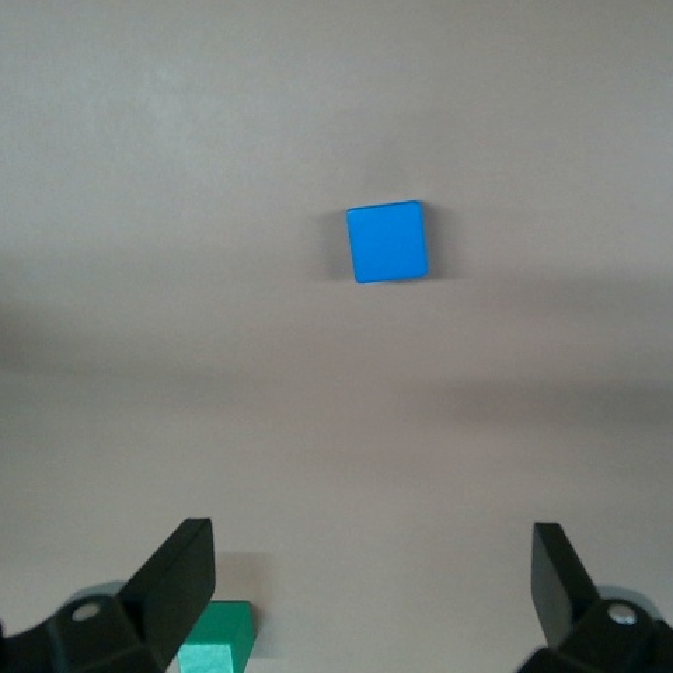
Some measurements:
Question for the scene: gripper goes 9cm ahead in its facing direction — is the blue block near (387, 239) still beyond it? Write 1 for yes and 0 for no. 1
Left or right: which way must the jaws travel to line up with the green cube? Left!
how far forward along the approach axis is the green cube relative to the finger tips Roughly 26.6cm ahead of the tips.
